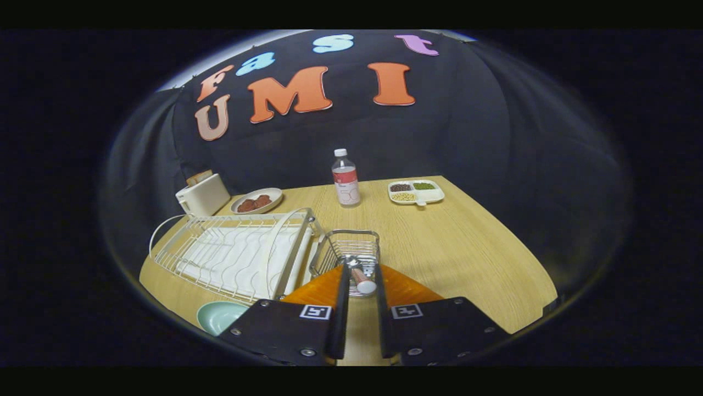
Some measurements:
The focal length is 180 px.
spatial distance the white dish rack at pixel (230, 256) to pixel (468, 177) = 88 centimeters.
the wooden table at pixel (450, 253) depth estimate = 31 centimeters.
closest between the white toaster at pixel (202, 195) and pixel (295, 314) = Pixel (295, 314).
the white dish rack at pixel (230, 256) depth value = 33 centimeters.
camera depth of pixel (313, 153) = 64 centimeters.
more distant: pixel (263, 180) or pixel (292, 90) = Pixel (263, 180).
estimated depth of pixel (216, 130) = 56 centimeters.
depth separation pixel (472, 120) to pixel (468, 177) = 12 centimeters.
